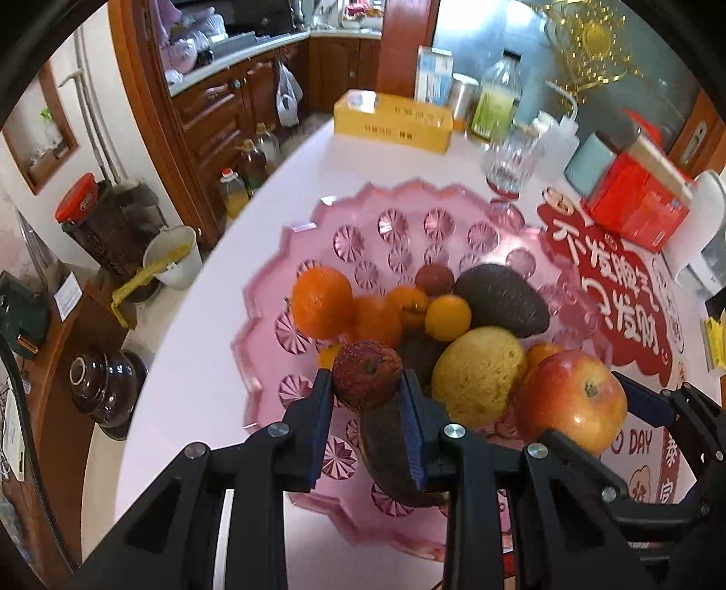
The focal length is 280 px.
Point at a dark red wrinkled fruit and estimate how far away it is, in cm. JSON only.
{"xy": [366, 380], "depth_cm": 10.6}
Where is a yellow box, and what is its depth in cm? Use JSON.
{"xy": [392, 120], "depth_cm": 34.4}
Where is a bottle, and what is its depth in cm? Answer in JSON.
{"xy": [494, 102], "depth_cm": 31.7}
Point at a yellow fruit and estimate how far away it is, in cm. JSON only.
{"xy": [478, 376], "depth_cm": 15.1}
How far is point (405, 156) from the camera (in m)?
0.358
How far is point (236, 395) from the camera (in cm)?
19.7
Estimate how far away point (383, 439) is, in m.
0.144
